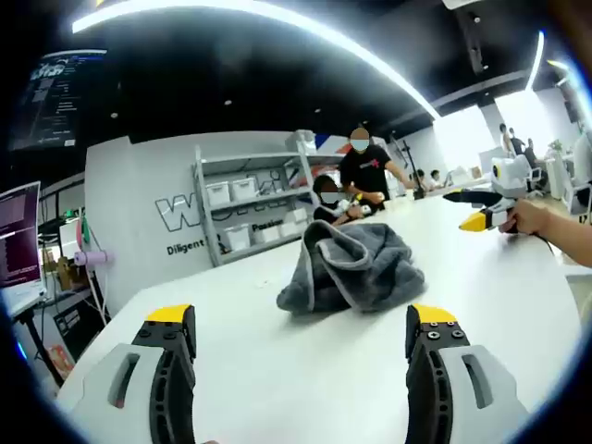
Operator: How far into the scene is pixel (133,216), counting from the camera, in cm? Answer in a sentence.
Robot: Pixel (133,216) appears at a camera distance of 187 centimeters.
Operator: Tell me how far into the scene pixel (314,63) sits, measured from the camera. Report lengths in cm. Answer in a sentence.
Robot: The distance between the lens and pixel (314,63) is 201 centimeters.
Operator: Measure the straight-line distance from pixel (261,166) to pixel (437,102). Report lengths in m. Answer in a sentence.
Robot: The real-world distance between pixel (261,166) and pixel (437,102) is approximately 4.78 meters.
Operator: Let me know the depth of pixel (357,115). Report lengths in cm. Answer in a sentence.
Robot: The z-distance from the camera to pixel (357,115) is 364 centimeters.
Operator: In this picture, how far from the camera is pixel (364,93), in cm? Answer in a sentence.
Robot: The distance from the camera to pixel (364,93) is 291 centimeters.
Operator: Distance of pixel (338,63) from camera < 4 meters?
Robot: yes
